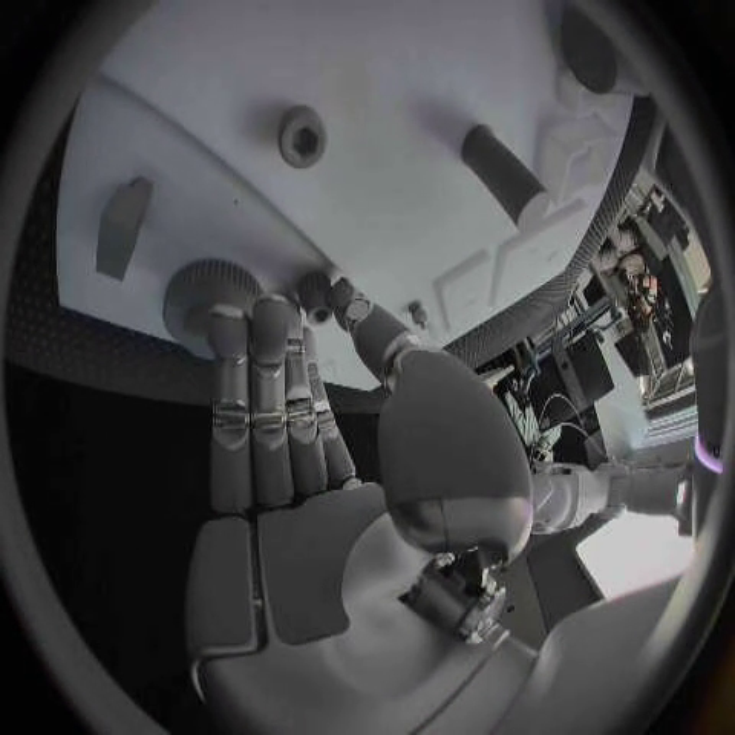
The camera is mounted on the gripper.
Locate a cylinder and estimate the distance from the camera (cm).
<504, 170>, 5.0 cm
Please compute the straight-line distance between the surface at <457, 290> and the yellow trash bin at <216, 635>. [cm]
I can't spot any yellow trash bin.
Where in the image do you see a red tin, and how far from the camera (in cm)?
This photo doesn't show any red tin.
